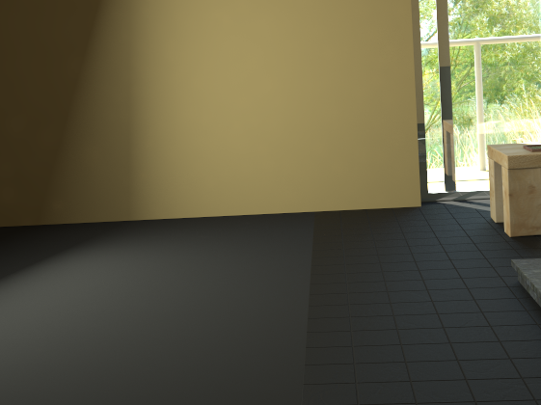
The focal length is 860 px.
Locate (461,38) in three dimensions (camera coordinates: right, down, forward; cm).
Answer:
(116, -100, 515)

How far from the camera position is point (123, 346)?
295 cm

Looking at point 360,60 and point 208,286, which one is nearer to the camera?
point 208,286

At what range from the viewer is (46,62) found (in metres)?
5.17

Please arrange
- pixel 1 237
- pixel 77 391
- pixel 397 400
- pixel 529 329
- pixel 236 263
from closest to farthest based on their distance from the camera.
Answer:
pixel 397 400 → pixel 77 391 → pixel 529 329 → pixel 236 263 → pixel 1 237

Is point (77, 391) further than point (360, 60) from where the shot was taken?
No

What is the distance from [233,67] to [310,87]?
18.6 inches

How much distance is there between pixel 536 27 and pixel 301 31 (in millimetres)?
1419

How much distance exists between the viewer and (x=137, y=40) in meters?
5.11

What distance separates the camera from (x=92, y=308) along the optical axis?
11.3 ft

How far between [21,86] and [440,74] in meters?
2.57

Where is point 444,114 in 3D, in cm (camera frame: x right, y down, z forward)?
(106, -54, 523)

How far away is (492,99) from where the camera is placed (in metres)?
5.20

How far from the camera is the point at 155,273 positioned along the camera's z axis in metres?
3.94

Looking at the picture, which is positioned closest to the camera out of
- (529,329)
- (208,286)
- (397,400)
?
(397,400)

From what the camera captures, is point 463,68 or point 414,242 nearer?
point 414,242

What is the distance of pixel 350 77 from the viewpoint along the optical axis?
5064 mm

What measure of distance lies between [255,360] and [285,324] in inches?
14.1

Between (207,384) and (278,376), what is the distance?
8.3 inches

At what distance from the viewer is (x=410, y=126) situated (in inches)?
201

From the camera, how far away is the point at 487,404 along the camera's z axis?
7.59ft

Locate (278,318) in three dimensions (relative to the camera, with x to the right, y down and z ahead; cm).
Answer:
(3, 42, 316)

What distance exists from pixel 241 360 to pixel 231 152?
2.57 m
